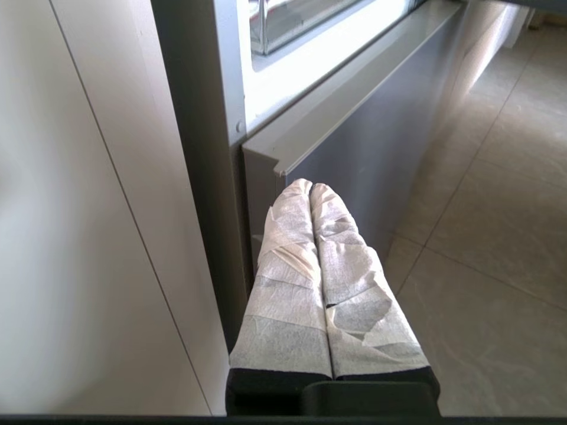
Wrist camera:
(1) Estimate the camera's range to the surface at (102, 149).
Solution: 258 mm.
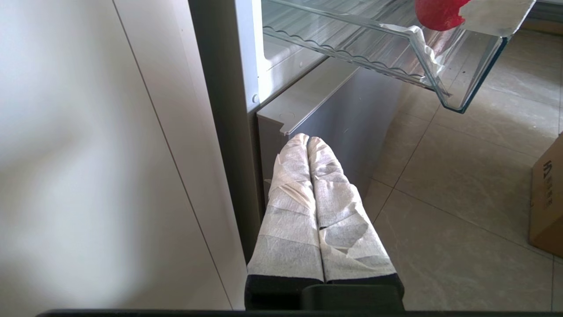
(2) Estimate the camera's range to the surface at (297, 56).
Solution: 397 mm.
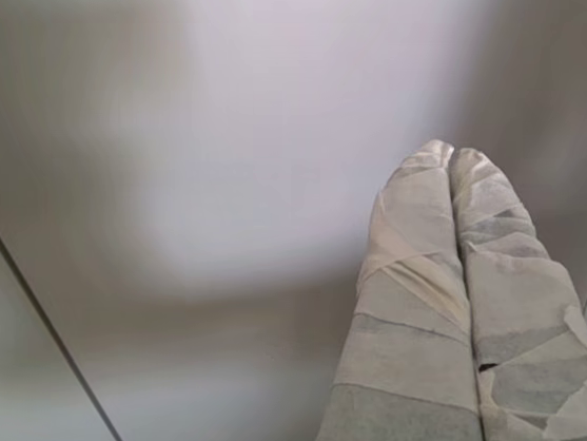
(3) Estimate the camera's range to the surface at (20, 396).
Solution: 550 mm.
